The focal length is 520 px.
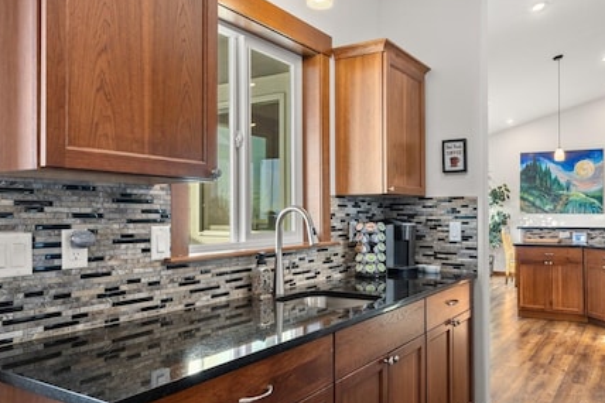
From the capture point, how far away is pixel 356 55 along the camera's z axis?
2.82m

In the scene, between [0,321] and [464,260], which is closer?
[0,321]

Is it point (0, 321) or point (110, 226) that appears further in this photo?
point (110, 226)

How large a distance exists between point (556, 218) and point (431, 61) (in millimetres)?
7029

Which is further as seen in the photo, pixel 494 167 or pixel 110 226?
pixel 494 167

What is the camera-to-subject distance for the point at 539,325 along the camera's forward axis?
17.7ft

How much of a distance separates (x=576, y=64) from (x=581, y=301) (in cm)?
320

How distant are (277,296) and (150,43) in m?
1.21

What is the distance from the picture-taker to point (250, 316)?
6.05ft

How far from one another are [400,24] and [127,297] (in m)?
2.48

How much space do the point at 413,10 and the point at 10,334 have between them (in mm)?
2842

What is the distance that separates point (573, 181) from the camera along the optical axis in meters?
8.93

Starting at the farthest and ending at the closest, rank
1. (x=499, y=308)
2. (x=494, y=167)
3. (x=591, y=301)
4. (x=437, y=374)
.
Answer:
(x=494, y=167) → (x=499, y=308) → (x=591, y=301) → (x=437, y=374)

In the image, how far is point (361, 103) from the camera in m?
2.83

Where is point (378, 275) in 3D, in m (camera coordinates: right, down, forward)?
(0.43, 0.41, 2.90)

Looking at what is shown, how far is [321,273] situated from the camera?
9.13 feet

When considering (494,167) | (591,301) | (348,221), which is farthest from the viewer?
(494,167)

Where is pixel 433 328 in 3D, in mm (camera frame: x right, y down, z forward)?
(619, 600, 2424)

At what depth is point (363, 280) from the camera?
2.76 meters

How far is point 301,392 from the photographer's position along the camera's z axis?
5.11 ft

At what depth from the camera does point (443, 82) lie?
10.4ft

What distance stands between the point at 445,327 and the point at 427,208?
0.88 meters

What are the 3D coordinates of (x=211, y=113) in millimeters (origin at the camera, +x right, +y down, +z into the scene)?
(-274, -266, 1598)
